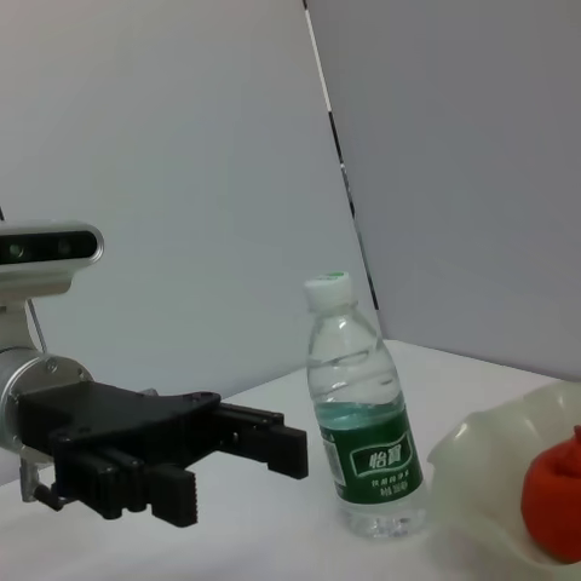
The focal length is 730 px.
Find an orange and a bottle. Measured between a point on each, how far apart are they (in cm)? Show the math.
Orange: at (556, 490), depth ≈ 41.0 cm
Bottle: at (362, 418), depth ≈ 47.5 cm
Difference across the image ≈ 9.7 cm
Depth difference = 47.5 − 41.0 = 6.5 cm
Straight-line distance = √(difference across the image² + depth difference²) = √(9.7² + 6.5²) = 11.7 cm
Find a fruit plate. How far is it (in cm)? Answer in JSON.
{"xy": [496, 473], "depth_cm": 48.3}
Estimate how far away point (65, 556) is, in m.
0.601
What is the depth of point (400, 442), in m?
0.479
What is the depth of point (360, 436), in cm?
47.6
